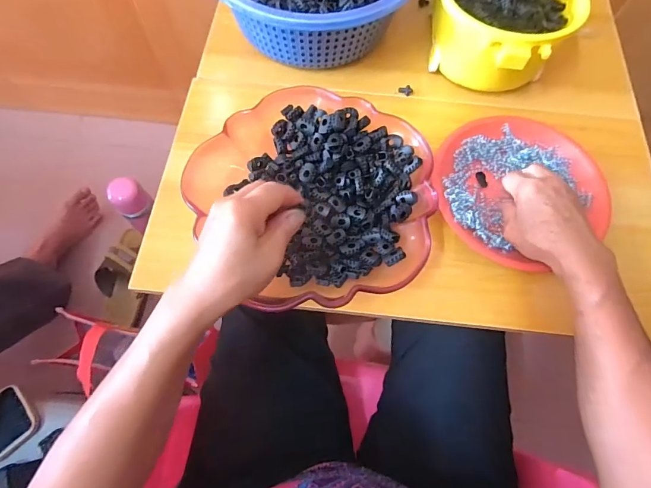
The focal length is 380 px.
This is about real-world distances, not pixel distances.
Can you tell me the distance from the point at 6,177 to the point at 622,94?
141.4 cm

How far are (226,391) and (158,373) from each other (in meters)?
0.221

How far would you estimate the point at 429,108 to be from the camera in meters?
0.504

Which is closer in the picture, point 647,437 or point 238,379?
point 647,437

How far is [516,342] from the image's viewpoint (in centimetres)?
83.4

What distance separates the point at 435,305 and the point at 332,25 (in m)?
0.337

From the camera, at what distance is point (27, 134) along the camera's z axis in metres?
1.109

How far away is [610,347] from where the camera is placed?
1.013 ft

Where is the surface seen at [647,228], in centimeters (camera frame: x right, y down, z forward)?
(37.2, -1.8, 43.4)

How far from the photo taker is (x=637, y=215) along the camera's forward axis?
44.5cm

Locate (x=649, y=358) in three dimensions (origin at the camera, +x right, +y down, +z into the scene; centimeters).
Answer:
(25.7, 9.1, 29.9)

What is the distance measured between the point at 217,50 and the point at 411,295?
42.3 centimetres

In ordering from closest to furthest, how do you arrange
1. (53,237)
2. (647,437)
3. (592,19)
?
(647,437) < (592,19) < (53,237)

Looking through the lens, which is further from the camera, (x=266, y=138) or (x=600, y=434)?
(x=266, y=138)

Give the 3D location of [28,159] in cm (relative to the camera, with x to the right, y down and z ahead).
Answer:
(-87.9, -25.1, 111.5)

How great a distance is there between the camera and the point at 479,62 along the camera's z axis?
446 mm

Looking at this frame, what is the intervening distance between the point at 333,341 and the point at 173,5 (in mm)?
754

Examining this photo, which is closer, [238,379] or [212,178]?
[212,178]

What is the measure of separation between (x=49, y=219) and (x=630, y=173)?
1.406 metres

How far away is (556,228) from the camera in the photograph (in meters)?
0.336

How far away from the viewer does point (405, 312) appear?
404mm

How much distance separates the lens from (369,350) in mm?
744

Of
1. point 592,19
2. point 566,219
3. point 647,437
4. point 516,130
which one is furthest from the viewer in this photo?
point 592,19
